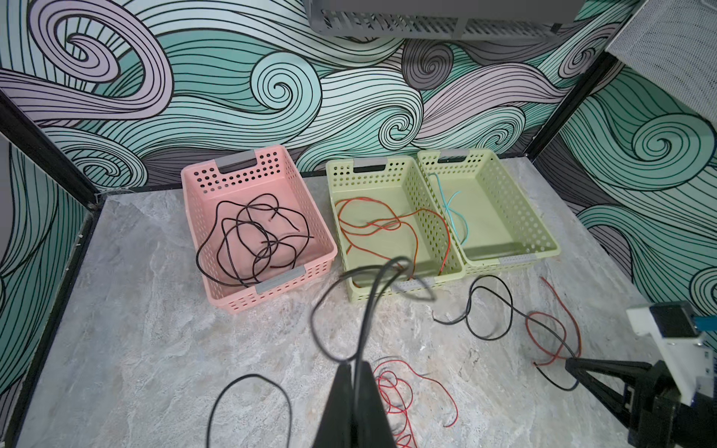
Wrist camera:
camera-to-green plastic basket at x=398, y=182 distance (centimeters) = 64
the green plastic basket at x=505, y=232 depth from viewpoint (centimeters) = 60
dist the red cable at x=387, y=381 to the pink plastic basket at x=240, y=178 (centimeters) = 49
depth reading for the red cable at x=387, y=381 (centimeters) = 41
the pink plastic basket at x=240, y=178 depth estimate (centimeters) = 57
